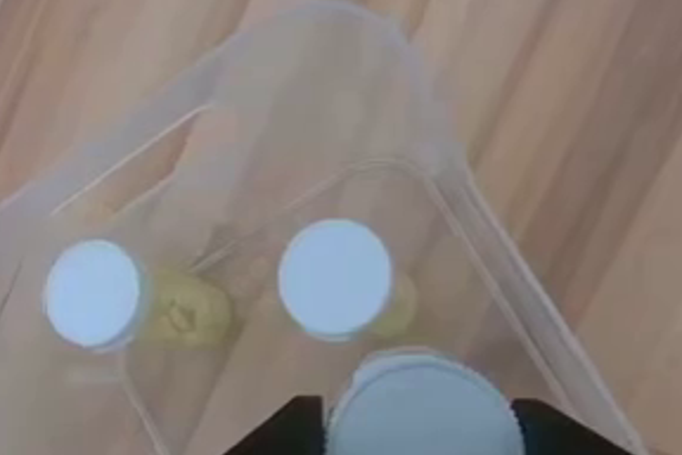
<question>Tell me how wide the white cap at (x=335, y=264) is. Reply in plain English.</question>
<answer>1.0 in or so.</answer>
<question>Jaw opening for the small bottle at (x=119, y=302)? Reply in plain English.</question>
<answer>The small bottle at (x=119, y=302): about 0.8 in.</answer>
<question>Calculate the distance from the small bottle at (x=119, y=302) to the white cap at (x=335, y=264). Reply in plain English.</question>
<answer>It comes to 2.1 in.</answer>
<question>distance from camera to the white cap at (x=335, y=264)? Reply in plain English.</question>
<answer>Roughly 6.5 in.</answer>
